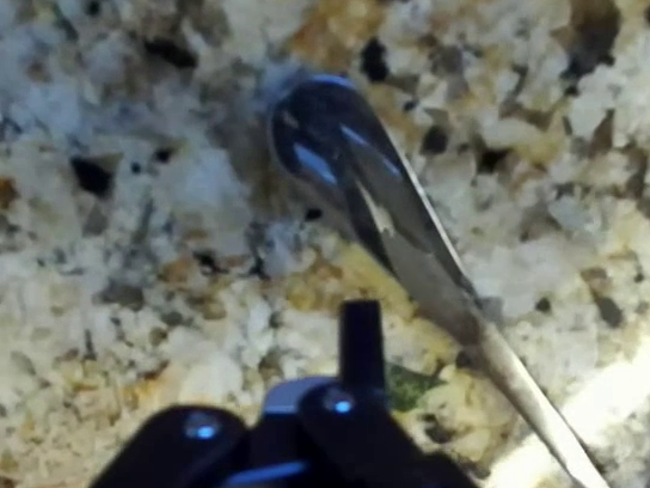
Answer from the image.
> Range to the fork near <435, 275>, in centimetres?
The fork near <435, 275> sits about 18.2 centimetres away.
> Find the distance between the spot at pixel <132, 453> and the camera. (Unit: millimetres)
About 111 millimetres.
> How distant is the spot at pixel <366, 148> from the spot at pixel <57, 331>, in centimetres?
7.5 centimetres or so.
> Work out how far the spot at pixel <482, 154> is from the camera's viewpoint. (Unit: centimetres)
17.4 centimetres from the camera.
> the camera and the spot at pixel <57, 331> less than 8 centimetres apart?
no
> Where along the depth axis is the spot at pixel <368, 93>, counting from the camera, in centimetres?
Maybe 16.8 centimetres.
